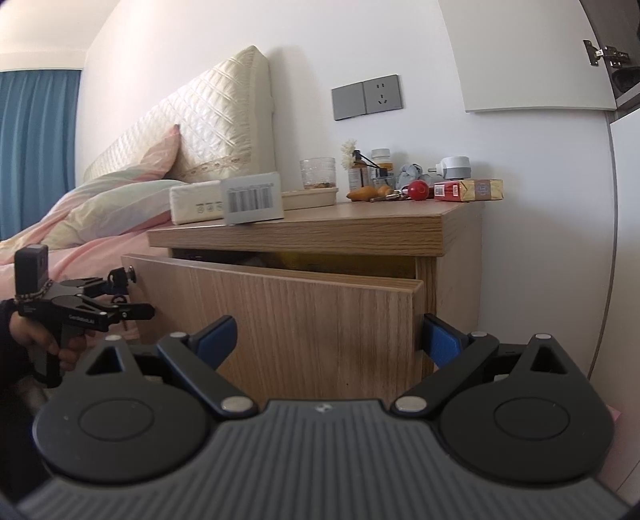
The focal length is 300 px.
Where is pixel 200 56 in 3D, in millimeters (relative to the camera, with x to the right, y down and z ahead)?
(-465, -717, 874)

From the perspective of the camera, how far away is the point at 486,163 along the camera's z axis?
51.8 cm

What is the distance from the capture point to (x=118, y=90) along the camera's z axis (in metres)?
1.312

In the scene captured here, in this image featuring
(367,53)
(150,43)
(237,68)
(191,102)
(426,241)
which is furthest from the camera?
(150,43)

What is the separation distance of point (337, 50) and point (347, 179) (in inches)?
13.39

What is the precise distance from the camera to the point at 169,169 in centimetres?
82.3

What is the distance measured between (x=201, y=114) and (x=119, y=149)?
0.712 meters

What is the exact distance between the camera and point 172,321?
0.260 m

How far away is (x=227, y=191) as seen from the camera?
0.760ft

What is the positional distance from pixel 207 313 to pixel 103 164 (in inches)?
62.78

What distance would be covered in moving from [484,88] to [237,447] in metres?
0.639

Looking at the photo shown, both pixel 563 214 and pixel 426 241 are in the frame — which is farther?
pixel 563 214

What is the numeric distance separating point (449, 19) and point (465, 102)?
0.671 ft

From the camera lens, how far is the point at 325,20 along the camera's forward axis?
620mm

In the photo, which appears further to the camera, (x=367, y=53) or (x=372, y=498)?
(x=367, y=53)

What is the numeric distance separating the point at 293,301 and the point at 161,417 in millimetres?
104

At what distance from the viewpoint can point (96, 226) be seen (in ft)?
1.507

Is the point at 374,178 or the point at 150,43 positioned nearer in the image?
the point at 374,178

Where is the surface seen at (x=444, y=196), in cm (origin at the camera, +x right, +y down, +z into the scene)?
(13.3, -5.7, 30.9)

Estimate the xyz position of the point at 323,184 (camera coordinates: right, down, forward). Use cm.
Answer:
(-0.3, -12.8, 59.5)

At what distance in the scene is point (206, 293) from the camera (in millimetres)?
199

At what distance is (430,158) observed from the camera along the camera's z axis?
57.8cm

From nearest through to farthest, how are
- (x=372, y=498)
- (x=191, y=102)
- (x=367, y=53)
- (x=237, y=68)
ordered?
(x=372, y=498) < (x=367, y=53) < (x=237, y=68) < (x=191, y=102)
